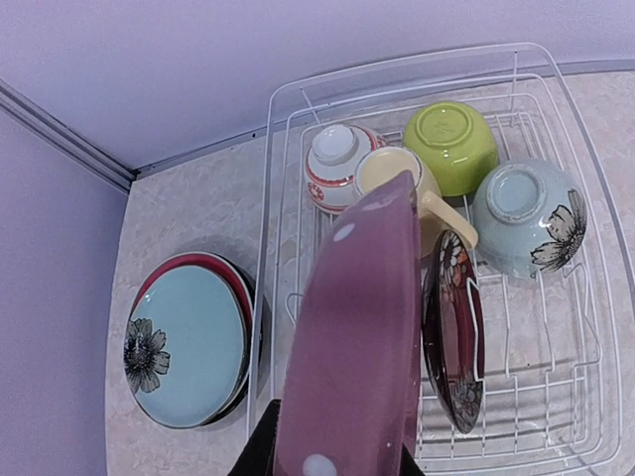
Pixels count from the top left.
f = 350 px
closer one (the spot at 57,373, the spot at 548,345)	The spot at 548,345.
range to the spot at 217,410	335 millimeters.
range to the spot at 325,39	388 millimeters.
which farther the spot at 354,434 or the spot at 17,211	The spot at 17,211.
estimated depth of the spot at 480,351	280 millimeters.
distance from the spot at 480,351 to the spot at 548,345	83 millimeters.
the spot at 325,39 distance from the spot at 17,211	519 millimeters.
